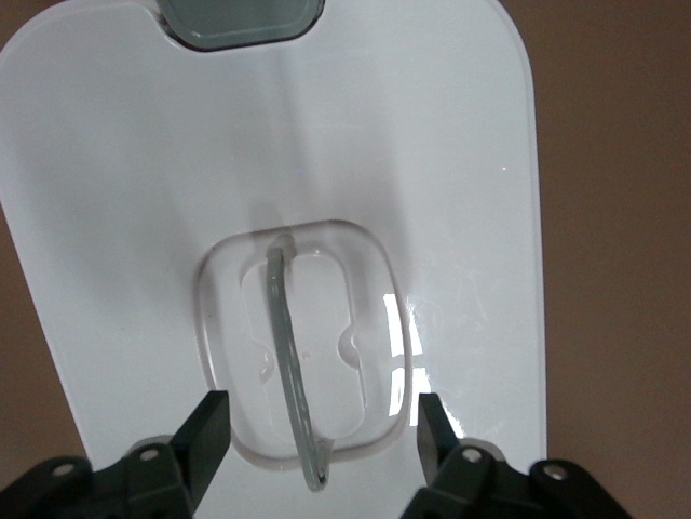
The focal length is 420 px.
For this photo, is point (176,131) or point (401,341) closer to the camera? Point (176,131)
In this picture, how far from the camera is point (428,159)? 17.9 centimetres
Let me know the depth of point (260,42). 16.3 centimetres
Depth of point (270,177) from the viewer? 17.8 centimetres
Find the distance between point (298,426) and the camera. 20.2 centimetres
What's the camera depth reading for point (106,314)? 19.2 centimetres
Please estimate how far point (270,177) lies from point (260,42). 5.2 centimetres
